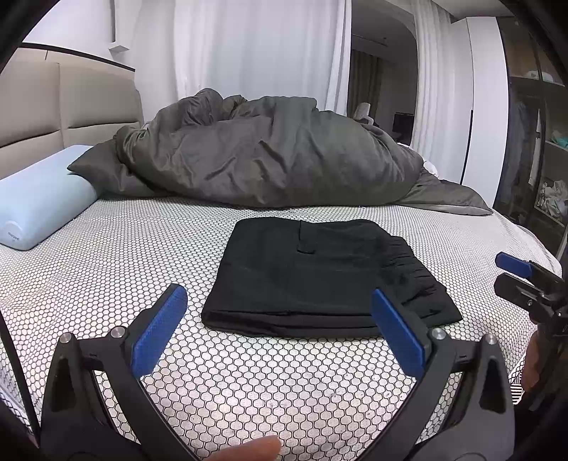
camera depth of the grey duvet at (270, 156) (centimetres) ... 69.1
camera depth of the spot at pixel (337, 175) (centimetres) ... 67.8
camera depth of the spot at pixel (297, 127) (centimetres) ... 70.5
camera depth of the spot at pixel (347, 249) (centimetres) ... 42.5
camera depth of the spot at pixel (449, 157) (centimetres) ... 164.2
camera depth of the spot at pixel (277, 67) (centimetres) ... 140.4
